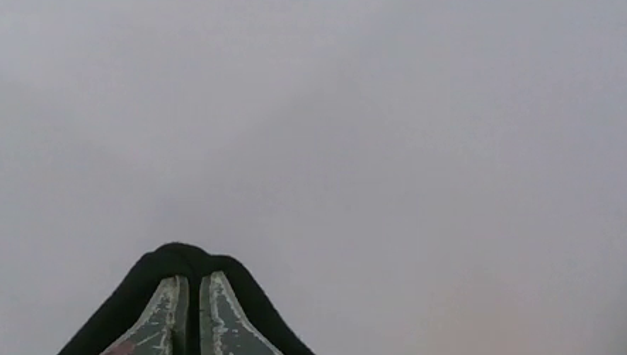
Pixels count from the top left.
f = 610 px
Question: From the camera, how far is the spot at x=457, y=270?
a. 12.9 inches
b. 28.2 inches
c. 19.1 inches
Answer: b

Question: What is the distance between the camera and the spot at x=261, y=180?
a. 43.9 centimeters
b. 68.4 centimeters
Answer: b

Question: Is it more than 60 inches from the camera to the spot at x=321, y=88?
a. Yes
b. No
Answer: b

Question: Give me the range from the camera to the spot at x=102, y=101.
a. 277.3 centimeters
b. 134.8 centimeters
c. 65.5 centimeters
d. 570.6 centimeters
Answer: c

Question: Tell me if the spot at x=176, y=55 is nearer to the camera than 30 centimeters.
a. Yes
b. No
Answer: b

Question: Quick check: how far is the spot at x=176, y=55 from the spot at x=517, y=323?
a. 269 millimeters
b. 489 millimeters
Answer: b

